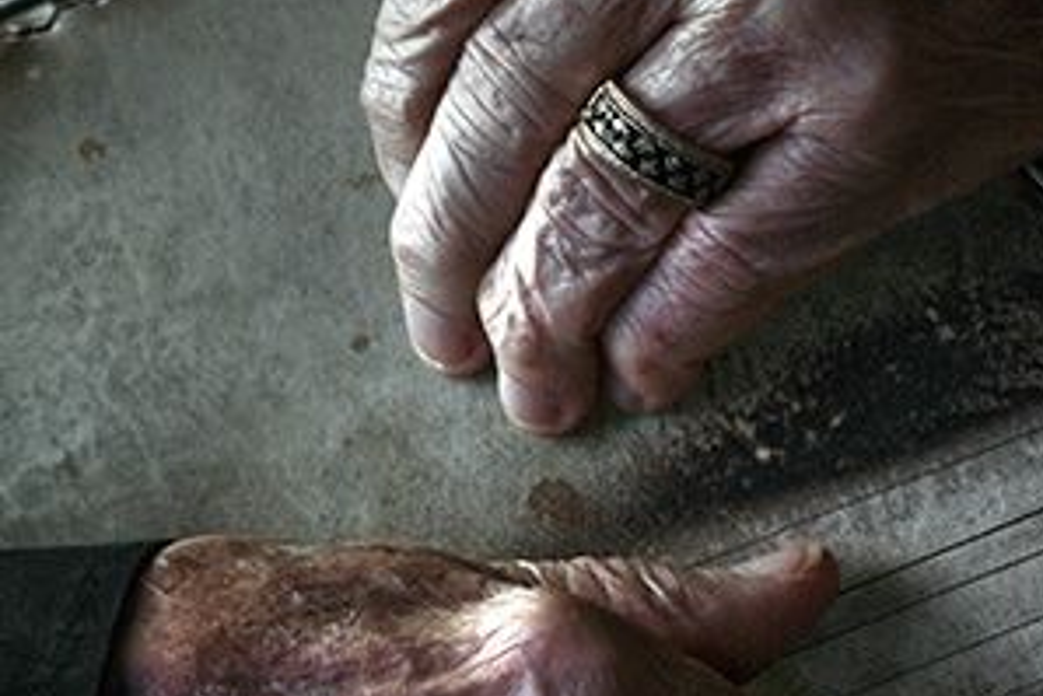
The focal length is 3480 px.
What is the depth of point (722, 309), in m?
0.471
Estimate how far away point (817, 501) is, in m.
0.477
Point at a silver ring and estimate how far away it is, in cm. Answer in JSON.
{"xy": [652, 148], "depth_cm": 46.2}
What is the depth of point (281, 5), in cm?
49.9
